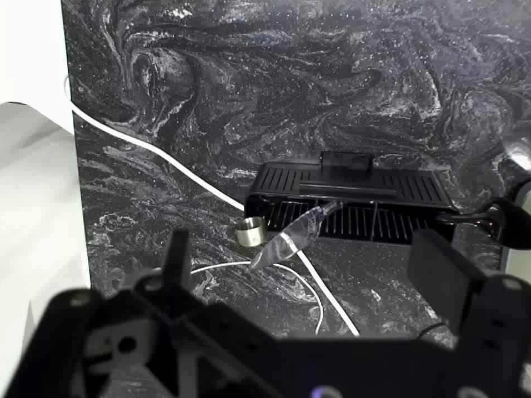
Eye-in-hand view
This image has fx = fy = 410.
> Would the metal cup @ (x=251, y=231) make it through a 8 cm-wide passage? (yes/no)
yes
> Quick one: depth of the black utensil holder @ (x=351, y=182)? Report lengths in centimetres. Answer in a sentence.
In camera coordinates, the black utensil holder @ (x=351, y=182) has a depth of 54.1 cm.
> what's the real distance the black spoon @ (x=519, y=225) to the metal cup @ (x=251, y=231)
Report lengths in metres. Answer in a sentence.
From the black spoon @ (x=519, y=225) to the metal cup @ (x=251, y=231) it is 0.286 m.
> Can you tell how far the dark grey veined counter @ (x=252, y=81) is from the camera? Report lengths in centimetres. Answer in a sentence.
Measured from the camera, the dark grey veined counter @ (x=252, y=81) is 58.4 cm away.
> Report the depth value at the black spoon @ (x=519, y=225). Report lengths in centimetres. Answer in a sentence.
From where the picture was taken, the black spoon @ (x=519, y=225) is about 43.1 cm away.
